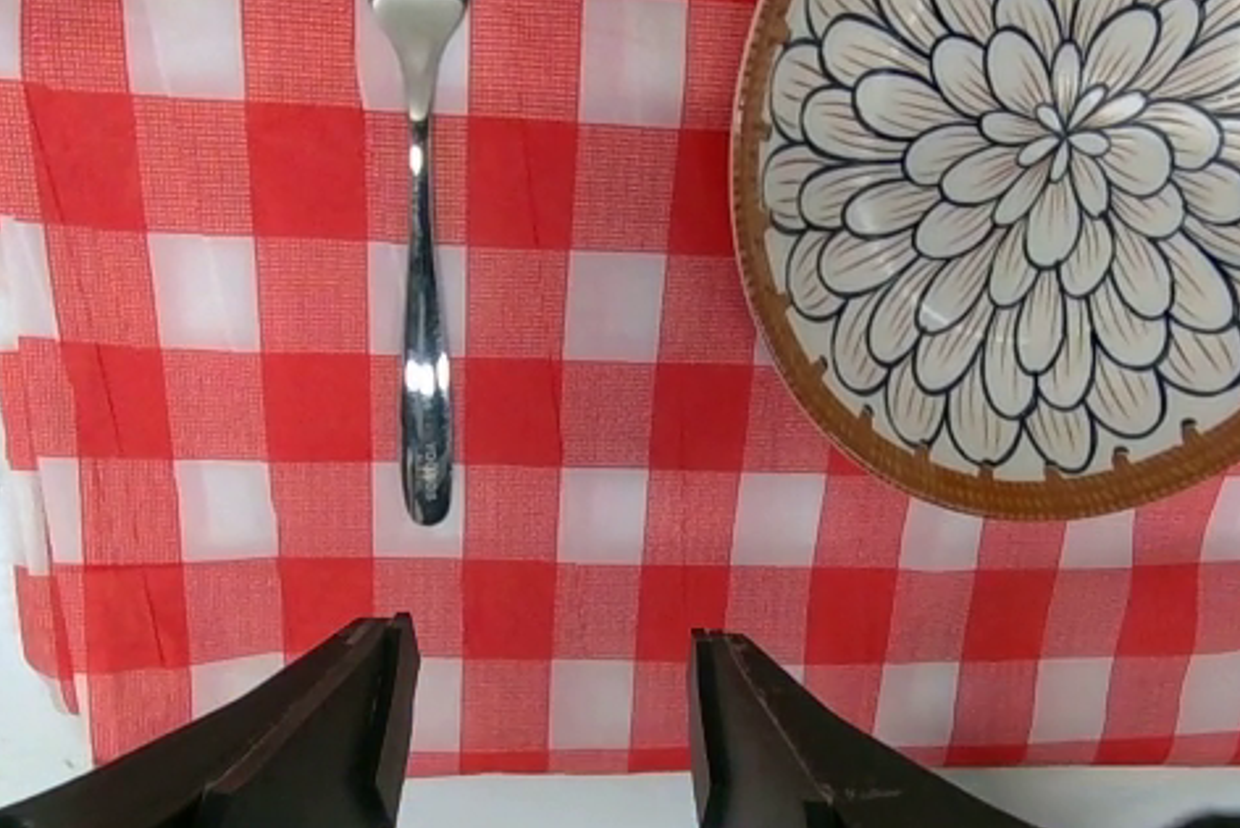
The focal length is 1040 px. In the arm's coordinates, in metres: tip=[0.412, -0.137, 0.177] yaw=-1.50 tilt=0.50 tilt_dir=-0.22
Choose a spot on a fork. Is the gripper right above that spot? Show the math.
Fork: pixel (424, 287)
Spot straight below the gripper: (482, 374)
Gap right in the image: about -0.015 m
Gap up in the image: about 0.026 m
Image right, in the arm's axes = (cos(yaw), sin(yaw)) = (cos(-1.50), sin(-1.50)) = (0.071, -0.997)
Image up, in the arm's axes = (-sin(yaw), cos(yaw)) = (0.997, 0.071)
Move = gap right * image right + gap up * image up = -0.015 * (0.071, -0.997) + 0.026 * (0.997, 0.071) = (0.025, 0.017) m
Goal = tip + move = (0.412, -0.137) + (0.025, 0.017) = (0.437, -0.120) m
Length of the move = sqrt(0.025^2 + 0.017^2) = 0.030 m
Lined up (within 0.02 m)? 0.030 >= 0.02, so no
